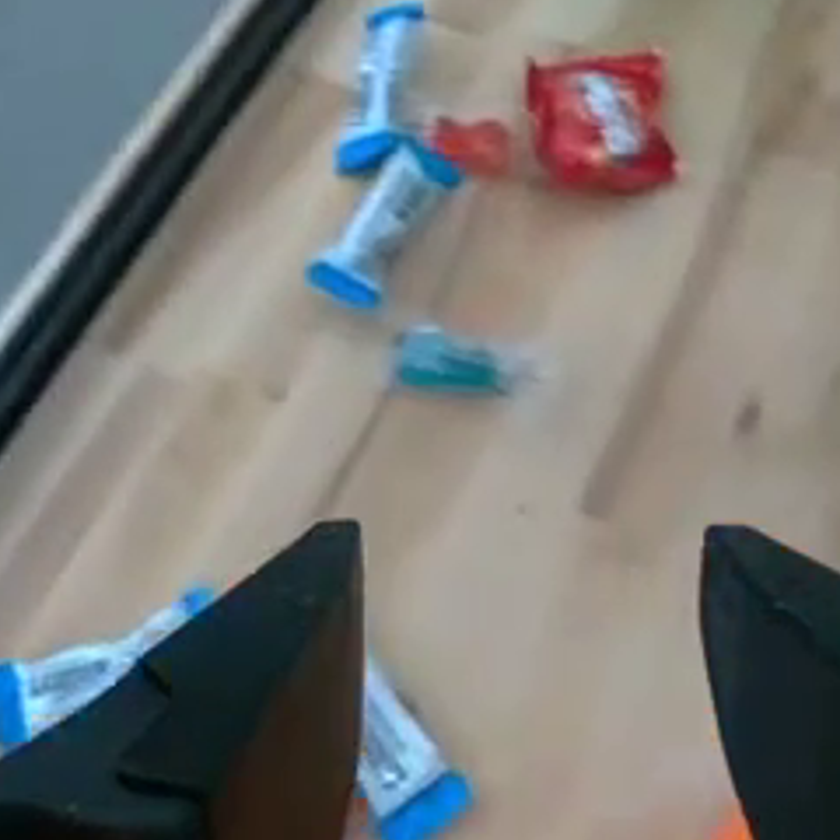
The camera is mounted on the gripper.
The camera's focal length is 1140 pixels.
open gripper how much for the red candy packet at (589, 96)?
=> 58 millimeters
